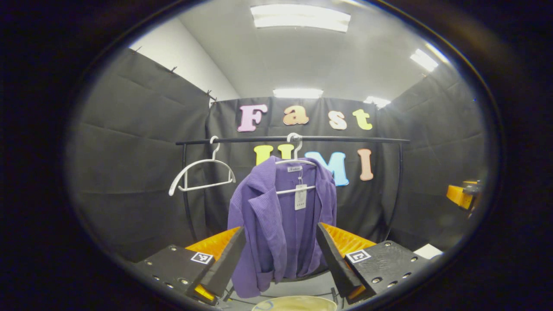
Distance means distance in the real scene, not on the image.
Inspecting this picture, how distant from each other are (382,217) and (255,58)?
306.0 centimetres

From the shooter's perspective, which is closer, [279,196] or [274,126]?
[279,196]

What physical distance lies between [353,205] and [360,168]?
37.0 centimetres

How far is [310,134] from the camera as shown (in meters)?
1.189

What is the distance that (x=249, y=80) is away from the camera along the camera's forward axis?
254.4cm

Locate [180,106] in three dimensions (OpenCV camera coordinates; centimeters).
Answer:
(-85.8, -51.0, 92.9)

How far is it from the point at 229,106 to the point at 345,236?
154.7 cm

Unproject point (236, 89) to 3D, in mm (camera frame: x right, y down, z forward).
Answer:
(-963, -1852, 2833)

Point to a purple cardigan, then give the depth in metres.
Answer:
(276, 224), 0.297 metres

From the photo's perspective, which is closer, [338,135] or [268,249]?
[268,249]

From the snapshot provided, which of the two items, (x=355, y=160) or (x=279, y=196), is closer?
(x=279, y=196)

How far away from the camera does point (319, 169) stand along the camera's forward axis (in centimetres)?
45.4

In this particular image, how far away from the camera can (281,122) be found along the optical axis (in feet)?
4.145

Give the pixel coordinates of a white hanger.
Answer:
(296, 160)

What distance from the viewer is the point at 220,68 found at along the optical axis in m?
1.912

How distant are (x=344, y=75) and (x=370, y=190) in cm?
259.9

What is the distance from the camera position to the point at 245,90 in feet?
9.737

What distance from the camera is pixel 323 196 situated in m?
0.430

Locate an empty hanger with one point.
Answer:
(201,175)

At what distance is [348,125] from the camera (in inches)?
46.84
